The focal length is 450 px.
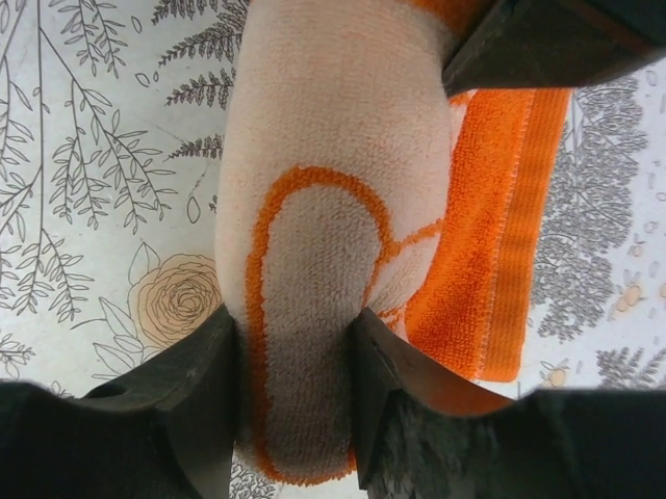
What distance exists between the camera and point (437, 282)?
0.18 meters

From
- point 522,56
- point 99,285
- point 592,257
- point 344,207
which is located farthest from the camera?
point 592,257

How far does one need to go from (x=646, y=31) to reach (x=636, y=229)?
20.8cm

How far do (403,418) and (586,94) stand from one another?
7.94 inches

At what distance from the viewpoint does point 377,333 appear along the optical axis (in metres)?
0.11

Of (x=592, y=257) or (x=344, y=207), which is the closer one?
(x=344, y=207)

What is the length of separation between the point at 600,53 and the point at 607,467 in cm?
6.7

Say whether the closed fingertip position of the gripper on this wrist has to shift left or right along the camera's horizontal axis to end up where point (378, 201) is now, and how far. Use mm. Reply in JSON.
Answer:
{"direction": "right", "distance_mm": 24}

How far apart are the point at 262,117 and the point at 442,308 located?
0.355 feet

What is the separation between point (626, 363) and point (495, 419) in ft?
0.88

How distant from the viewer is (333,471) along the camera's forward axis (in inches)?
4.73

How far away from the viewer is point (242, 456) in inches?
4.68

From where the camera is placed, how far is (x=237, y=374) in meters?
0.12

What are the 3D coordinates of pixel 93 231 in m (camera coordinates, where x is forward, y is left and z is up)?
(0.148, 0.082, 0.006)

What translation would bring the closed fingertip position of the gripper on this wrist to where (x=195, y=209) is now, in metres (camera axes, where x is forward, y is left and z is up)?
(0.010, 0.036, 0.034)

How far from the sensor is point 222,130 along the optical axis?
15.7 cm

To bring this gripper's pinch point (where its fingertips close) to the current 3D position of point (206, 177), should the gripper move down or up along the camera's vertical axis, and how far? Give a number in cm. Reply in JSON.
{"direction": "up", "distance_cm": 4.5}

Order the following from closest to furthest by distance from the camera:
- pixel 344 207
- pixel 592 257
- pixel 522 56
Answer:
pixel 522 56 → pixel 344 207 → pixel 592 257

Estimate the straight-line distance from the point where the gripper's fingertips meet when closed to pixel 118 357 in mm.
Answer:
70

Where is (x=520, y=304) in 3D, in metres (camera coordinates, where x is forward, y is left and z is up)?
(0.177, -0.071, -0.021)

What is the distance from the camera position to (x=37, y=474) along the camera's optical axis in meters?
0.04

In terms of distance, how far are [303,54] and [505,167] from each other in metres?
0.10

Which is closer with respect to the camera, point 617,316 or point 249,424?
point 249,424

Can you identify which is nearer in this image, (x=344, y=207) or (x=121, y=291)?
(x=344, y=207)

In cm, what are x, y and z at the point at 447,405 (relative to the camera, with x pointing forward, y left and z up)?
(6.6, -1.7, -2.3)

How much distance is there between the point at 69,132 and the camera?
0.14 metres

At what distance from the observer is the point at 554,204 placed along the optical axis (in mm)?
218
